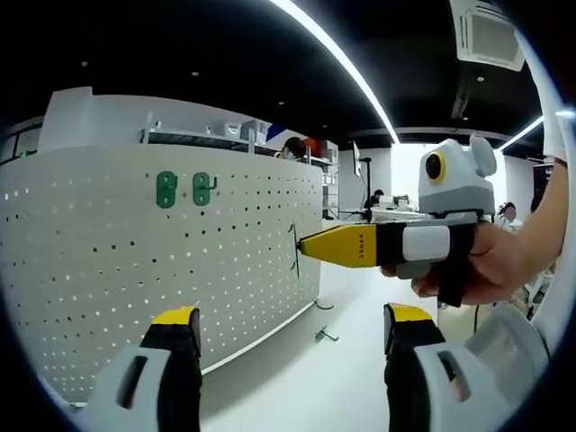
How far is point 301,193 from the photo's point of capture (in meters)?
0.414

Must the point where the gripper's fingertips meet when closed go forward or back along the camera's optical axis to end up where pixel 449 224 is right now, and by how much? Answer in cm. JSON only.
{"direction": "back", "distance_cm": 3.6}

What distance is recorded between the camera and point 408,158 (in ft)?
14.782

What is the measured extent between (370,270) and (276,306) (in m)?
0.483

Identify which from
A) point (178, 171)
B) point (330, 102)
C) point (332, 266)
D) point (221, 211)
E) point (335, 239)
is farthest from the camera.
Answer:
point (330, 102)

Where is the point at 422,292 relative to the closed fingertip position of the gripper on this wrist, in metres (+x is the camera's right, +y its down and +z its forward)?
(0.131, 0.020, 0.019)

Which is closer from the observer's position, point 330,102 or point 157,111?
point 157,111

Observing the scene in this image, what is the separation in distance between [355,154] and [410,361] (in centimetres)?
215.3

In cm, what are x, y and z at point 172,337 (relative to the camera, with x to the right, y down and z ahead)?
(-5.4, 5.3, 6.2)

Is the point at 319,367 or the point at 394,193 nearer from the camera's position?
the point at 319,367

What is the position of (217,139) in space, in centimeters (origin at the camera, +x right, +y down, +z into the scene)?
(-100.2, -109.4, 230.7)

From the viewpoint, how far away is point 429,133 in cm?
378.4

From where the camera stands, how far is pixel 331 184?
451.9 centimetres

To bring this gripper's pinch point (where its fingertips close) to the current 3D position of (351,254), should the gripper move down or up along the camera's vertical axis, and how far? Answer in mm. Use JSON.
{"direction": "up", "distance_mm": 30}

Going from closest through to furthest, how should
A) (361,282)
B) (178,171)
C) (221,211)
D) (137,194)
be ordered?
(137,194) < (178,171) < (221,211) < (361,282)

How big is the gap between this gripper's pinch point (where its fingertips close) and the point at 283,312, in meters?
0.325

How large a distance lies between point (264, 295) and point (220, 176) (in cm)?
23.4

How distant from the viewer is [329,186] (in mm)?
4509

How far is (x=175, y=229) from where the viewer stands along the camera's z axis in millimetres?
210

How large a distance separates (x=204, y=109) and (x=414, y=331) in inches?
130.69

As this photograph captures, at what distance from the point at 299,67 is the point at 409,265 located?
115.66 inches

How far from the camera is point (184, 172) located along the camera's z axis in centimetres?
21.2

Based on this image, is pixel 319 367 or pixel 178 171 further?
pixel 319 367

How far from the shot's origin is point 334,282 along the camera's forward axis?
632 millimetres

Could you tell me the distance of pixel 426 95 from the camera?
232.2 centimetres

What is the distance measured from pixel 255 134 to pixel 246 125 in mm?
217

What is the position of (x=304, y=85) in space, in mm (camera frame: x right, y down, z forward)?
(231, -2201, 2563)
